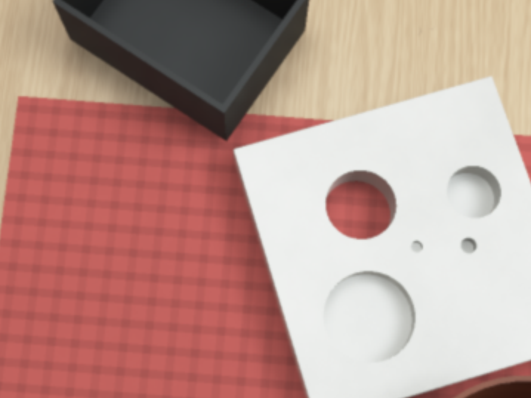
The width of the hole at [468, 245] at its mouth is 1.0 cm.
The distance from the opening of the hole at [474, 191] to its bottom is 1.7 cm.
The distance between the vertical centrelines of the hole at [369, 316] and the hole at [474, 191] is 9.6 cm.
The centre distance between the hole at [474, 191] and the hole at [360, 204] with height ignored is 6.6 cm.
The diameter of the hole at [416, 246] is 0.7 cm.
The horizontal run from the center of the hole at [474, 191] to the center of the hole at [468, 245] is 3.2 cm.
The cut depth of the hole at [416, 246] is 0.5 cm.
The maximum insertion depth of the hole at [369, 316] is 1.3 cm.
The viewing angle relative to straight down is 14 degrees.
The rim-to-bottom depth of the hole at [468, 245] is 0.9 cm.
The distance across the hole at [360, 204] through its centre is 4.2 cm.
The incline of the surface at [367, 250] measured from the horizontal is 0 degrees.
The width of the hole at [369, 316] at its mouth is 5.2 cm.
